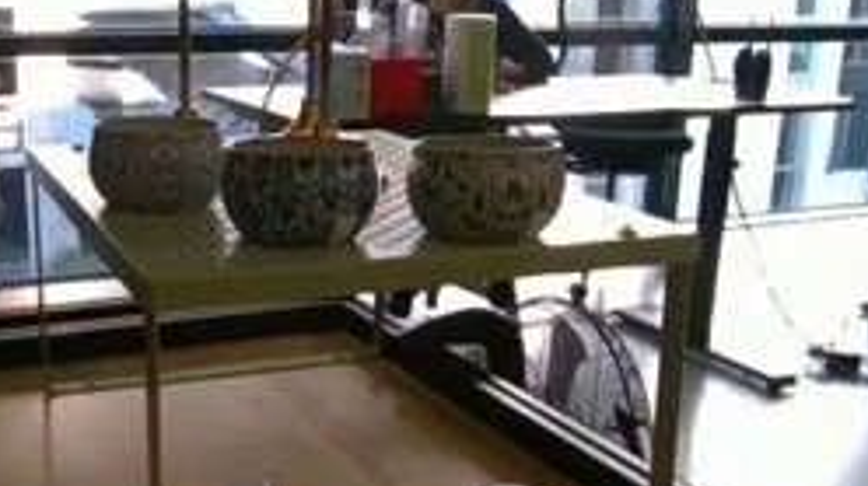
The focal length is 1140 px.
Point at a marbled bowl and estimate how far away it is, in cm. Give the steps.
Position in the image: (484, 187)
Edge pixels: (407, 190), (561, 190)
Size in the image = 561 - 407 = 154 px
Real size ≈ 6.0 cm
Distance from the camera = focal length * real size / size in the image = 1140 * 6.0 / 154 = 44.4 cm
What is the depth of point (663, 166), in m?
4.162
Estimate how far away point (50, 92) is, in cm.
394.7
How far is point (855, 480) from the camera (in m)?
2.587
